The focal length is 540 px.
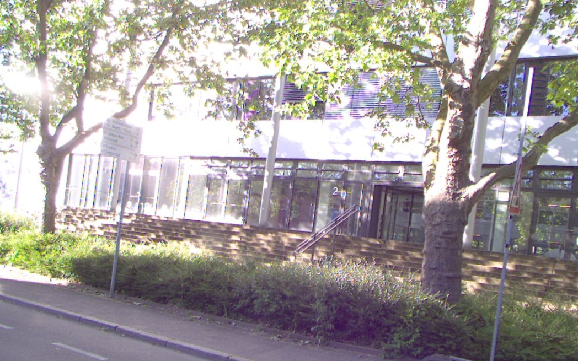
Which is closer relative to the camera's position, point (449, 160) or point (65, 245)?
point (449, 160)

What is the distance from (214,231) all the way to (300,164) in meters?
10.6

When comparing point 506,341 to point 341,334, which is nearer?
point 506,341

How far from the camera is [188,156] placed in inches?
1107

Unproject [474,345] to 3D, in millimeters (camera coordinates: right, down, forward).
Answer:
(2674, 2288, 7716)

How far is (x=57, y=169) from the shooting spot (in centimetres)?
1432

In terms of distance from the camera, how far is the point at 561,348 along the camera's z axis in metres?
7.33

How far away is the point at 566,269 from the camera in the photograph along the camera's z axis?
1466 centimetres

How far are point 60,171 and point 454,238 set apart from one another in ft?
34.2

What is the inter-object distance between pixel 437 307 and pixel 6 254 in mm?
10798

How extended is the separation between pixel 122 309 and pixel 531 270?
10831 mm

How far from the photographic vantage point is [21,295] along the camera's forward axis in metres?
10.2

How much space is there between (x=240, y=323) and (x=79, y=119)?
887 cm

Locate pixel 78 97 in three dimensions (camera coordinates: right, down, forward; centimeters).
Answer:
(-604, -227, 1584)

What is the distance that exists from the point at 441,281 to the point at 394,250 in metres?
8.60

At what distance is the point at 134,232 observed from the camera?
834 inches

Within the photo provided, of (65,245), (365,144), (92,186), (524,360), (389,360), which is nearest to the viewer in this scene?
(524,360)

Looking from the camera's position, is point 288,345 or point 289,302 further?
point 289,302

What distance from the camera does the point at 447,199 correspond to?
8.70 metres

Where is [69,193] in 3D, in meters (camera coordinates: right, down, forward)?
(-13.32, 0.76, 32.83)

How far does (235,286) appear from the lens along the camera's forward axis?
33.5ft

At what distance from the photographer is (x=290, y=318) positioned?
9094 millimetres

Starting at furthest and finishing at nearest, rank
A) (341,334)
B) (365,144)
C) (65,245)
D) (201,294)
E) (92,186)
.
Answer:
(92,186), (365,144), (65,245), (201,294), (341,334)
